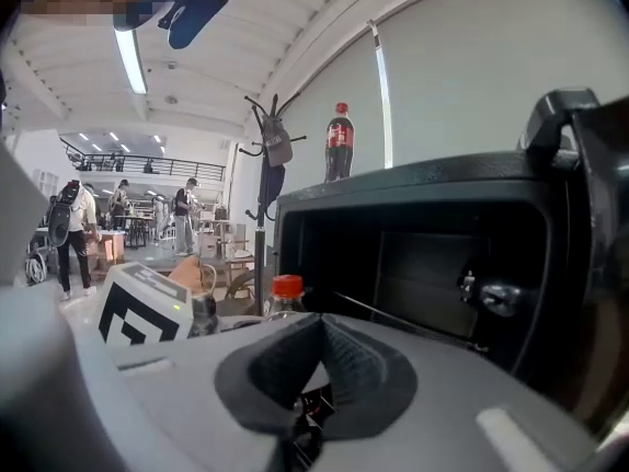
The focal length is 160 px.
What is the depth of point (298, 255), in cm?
31.1
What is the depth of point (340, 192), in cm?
18.4
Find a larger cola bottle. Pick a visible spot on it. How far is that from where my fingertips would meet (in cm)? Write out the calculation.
Where the fingertips would meet: pixel (311, 309), depth ≈ 10.7 cm
Larger cola bottle: pixel (340, 142), depth ≈ 31.3 cm
Ahead = object depth − fingertip depth = 31.3 − 10.7 = 20.6 cm
Right of the fingertips ≈ 4.6 cm
Down from the fingertips ≈ -23.5 cm
Straight-line distance = √(ahead² + right² + down²) = √(20.6² + 4.6² + (-23.5)²) = 31.6 cm
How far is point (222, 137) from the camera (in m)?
2.638
